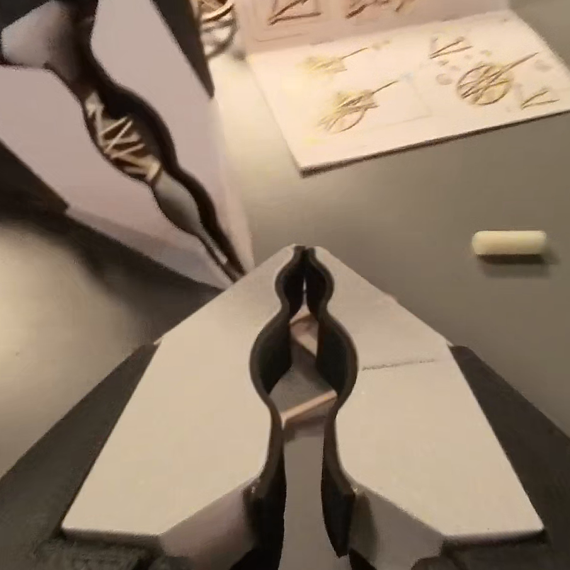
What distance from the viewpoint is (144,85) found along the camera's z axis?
0.164 m

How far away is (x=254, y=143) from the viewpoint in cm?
24.3

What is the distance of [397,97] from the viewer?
260 millimetres

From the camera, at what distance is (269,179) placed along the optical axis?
231 mm

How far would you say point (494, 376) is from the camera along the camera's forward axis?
0.088 metres

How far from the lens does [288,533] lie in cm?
15.4

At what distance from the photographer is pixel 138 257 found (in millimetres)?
207

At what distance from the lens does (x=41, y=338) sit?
18.8 centimetres
